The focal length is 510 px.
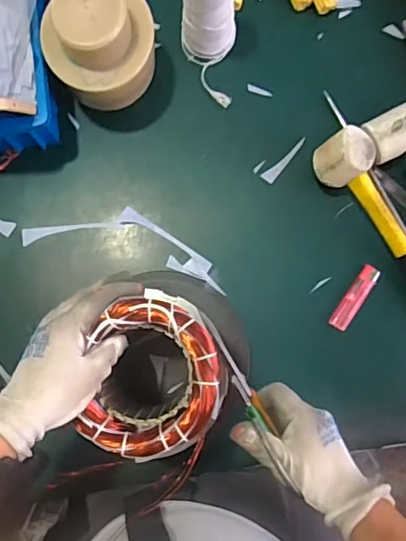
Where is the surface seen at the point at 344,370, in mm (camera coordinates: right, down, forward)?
(162, 118, 581)

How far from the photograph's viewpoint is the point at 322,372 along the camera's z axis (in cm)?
58.0

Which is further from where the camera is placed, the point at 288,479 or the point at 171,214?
the point at 171,214

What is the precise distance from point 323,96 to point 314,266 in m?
0.19

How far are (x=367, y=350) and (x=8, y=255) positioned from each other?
1.427 feet

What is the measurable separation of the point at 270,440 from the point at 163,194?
31.6 cm

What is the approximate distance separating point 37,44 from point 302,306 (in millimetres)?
394

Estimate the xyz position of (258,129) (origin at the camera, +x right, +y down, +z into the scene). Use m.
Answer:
(0.063, -0.158, 0.612)

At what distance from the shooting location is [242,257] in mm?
600

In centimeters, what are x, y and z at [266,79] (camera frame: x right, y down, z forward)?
(7.1, -21.4, 61.7)

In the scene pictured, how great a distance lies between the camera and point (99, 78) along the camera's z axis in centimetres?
52.5

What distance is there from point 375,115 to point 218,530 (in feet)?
1.52

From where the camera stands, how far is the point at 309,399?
57.6cm

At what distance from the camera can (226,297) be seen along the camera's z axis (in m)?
0.59

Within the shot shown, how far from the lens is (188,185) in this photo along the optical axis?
608 millimetres

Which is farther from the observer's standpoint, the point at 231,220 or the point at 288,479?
the point at 231,220

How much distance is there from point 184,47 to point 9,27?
19.2 cm

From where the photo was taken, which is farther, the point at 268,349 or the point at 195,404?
the point at 268,349

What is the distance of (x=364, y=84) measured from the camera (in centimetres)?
60.9

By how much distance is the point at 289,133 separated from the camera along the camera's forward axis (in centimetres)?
60.8

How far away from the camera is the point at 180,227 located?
1.984 ft
